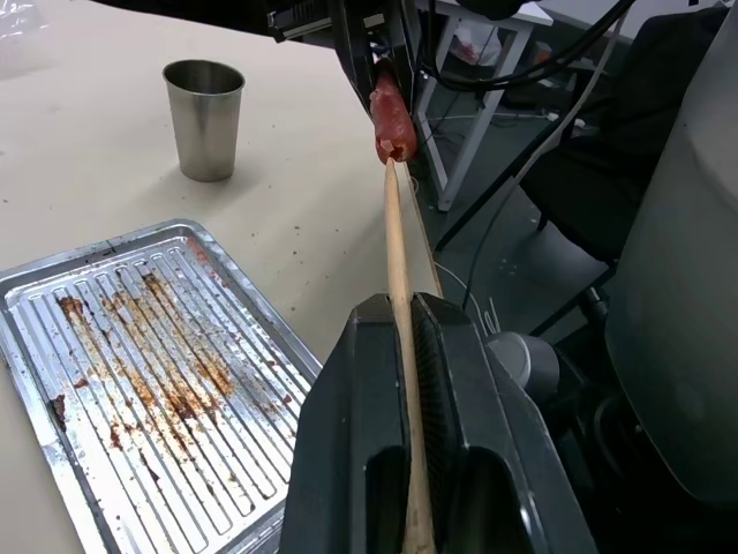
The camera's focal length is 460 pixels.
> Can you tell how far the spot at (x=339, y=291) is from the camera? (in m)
0.314 metres
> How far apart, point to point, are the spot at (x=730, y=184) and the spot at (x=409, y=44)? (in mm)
187 millimetres
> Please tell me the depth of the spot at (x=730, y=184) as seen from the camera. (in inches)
9.5 inches
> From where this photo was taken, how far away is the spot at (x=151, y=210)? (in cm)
33.5 centimetres
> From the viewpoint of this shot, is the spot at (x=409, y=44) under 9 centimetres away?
no
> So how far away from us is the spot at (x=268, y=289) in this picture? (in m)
0.301 metres
